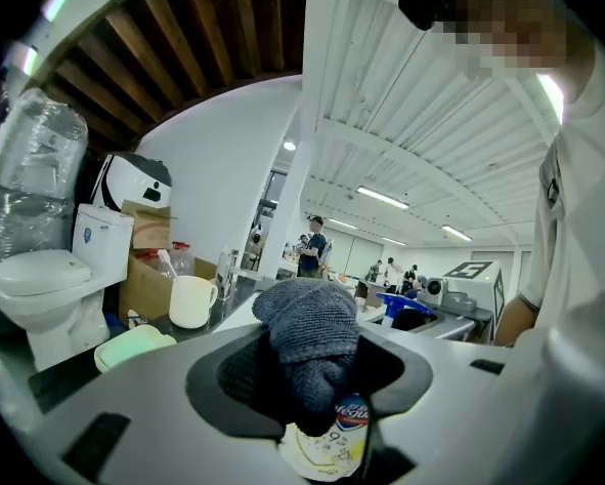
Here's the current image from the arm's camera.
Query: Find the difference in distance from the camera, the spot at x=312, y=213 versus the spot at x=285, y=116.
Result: around 3.57 m
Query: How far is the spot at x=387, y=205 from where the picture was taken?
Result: around 3.71 m
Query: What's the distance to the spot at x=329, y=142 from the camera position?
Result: around 2.29 m
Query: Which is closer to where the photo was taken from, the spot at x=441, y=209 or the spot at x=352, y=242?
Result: the spot at x=441, y=209
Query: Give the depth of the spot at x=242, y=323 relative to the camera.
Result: around 0.37 m
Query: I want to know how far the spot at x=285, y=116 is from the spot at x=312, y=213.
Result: around 3.61 m
